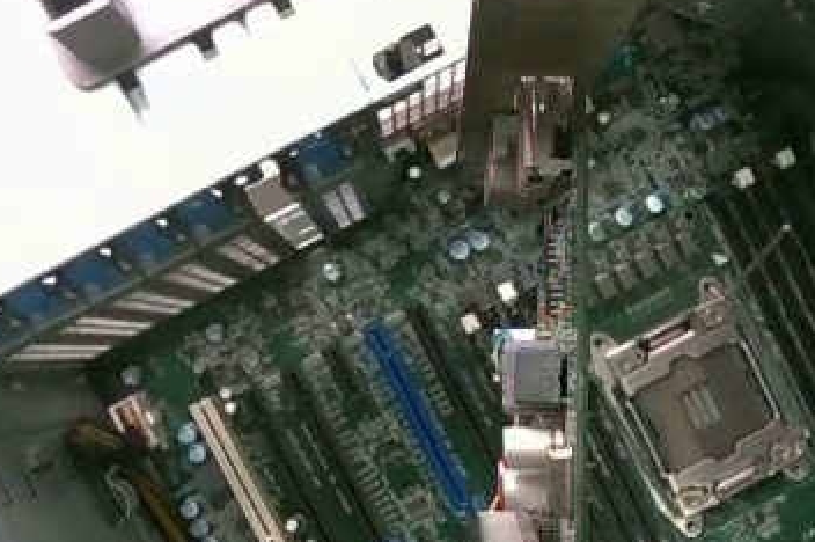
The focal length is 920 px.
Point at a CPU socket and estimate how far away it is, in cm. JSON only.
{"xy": [688, 390], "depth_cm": 41.3}
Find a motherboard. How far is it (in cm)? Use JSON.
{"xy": [318, 408], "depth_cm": 40.8}
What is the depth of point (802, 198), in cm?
41.1
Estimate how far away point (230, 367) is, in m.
0.406
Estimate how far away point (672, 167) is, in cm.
41.1
